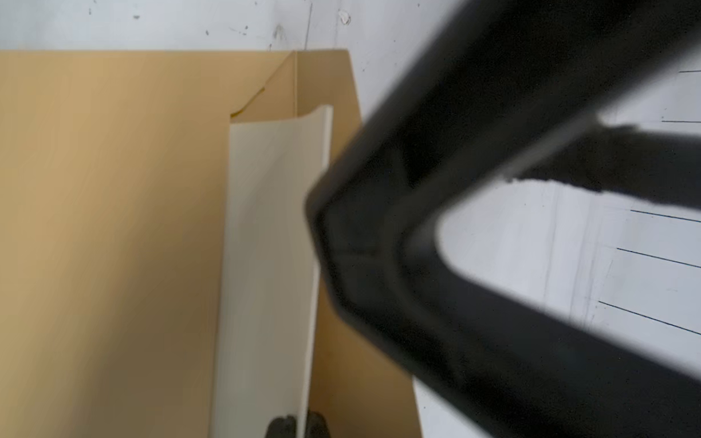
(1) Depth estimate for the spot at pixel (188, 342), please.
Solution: 143 millimetres
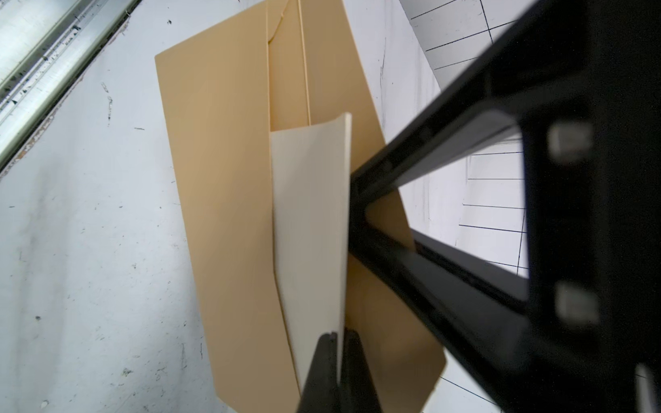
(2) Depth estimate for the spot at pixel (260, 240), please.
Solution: 128 millimetres
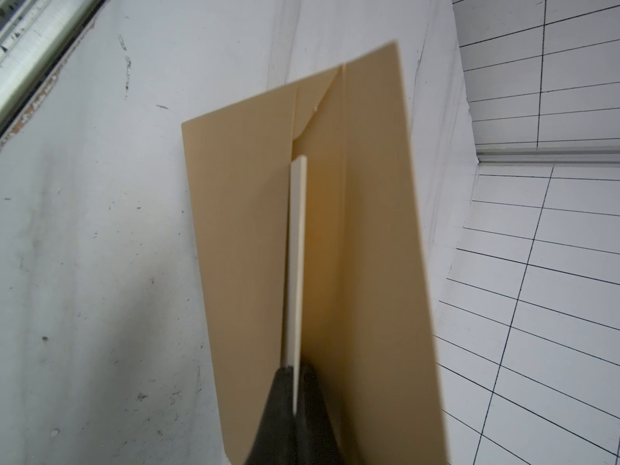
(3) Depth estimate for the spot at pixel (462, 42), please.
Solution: 501 millimetres
